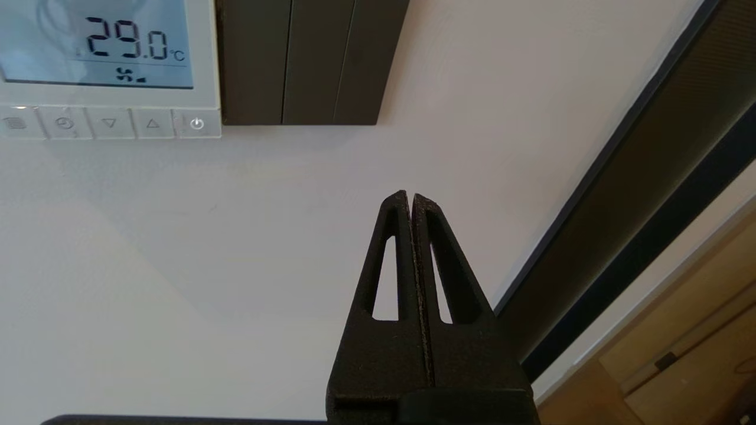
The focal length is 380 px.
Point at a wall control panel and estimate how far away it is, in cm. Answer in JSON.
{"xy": [108, 65], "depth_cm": 15.0}
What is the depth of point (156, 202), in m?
0.22
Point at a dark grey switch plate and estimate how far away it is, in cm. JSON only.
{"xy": [310, 59], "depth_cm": 18.1}
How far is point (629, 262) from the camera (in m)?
0.58
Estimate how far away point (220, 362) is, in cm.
34.1
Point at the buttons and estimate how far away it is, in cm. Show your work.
Pixel: (108, 124)
Opposite edges: (110, 107), (110, 139)
Size in pixels = 139 − 107 = 32 px
Actual size ≈ 1.4 cm
Distance from the camera = focal length × actual size / size in pixels = 380 × 1.4 / 32 = 16.6 cm
